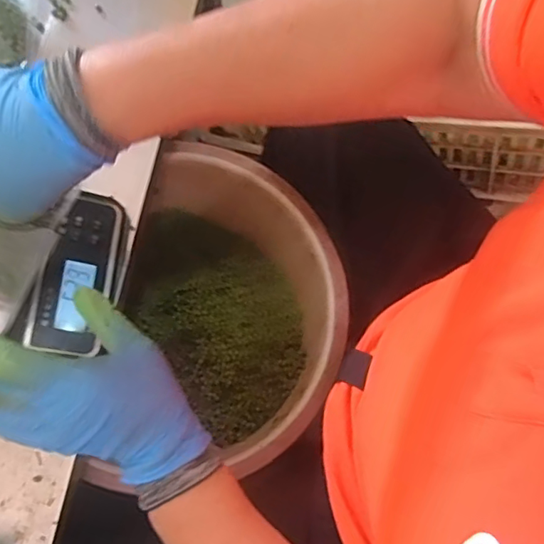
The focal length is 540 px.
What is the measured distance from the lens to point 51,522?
0.418m

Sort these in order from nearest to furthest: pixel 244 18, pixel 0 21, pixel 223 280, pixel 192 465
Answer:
pixel 244 18, pixel 192 465, pixel 0 21, pixel 223 280

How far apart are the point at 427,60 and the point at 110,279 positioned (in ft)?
1.009

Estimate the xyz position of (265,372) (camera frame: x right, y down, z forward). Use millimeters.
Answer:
(-8, 114, 595)

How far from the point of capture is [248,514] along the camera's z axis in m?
0.342

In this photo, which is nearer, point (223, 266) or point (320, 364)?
point (320, 364)

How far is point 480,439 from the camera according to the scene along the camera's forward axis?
9.94 inches

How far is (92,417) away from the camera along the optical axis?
12.13 inches

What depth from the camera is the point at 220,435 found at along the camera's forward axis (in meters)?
0.572

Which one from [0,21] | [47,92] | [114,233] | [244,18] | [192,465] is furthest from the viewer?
[0,21]

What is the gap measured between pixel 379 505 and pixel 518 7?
27.7 cm

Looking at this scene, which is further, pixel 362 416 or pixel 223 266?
pixel 223 266

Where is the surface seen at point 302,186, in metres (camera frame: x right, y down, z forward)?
(0.033, -0.091, 0.602)

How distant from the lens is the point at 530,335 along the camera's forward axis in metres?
0.248

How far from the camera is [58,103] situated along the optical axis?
0.853 ft

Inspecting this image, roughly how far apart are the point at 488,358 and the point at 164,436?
0.191m

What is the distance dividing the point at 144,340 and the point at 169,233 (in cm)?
36.2

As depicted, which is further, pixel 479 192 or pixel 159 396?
pixel 479 192

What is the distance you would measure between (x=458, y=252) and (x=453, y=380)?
22.8cm

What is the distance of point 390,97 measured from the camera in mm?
327

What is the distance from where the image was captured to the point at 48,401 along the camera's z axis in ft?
0.975

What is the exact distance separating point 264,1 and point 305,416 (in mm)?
372

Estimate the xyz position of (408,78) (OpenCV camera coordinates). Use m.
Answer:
(0.076, -0.107, 0.318)
